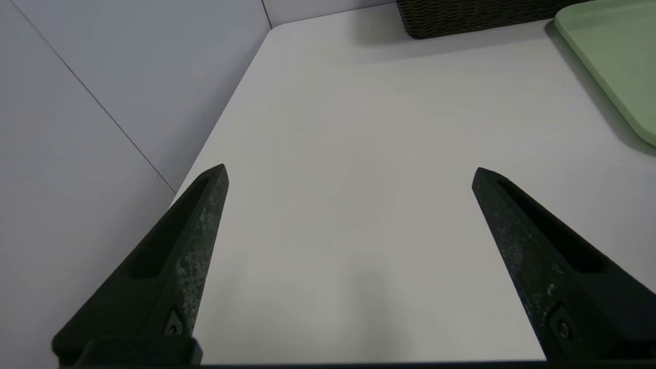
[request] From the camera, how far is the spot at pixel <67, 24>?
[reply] 294 mm
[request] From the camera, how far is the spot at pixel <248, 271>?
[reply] 260 mm
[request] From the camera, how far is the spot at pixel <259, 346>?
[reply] 217 mm
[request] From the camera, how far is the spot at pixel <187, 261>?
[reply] 84 mm
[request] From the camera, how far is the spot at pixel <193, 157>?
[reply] 440 mm
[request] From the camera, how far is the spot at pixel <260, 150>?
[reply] 367 mm
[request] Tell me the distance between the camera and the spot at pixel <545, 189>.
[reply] 246 mm
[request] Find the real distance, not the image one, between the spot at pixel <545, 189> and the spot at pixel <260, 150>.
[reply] 270 mm
